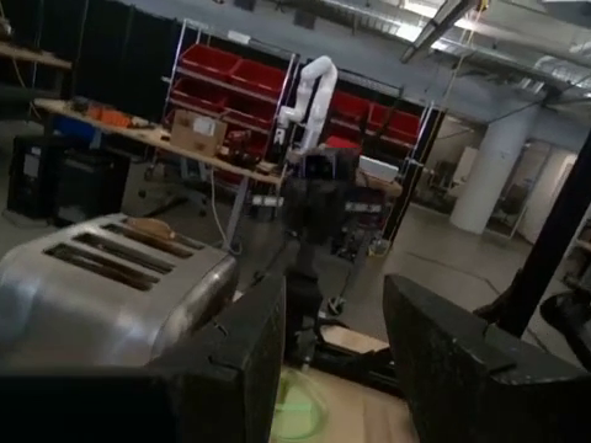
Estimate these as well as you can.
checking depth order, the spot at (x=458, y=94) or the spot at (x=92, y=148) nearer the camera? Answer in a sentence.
The nearer one is the spot at (x=92, y=148).
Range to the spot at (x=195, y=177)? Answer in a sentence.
Its depth is about 3.79 metres.
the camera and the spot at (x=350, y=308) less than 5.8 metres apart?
Yes.
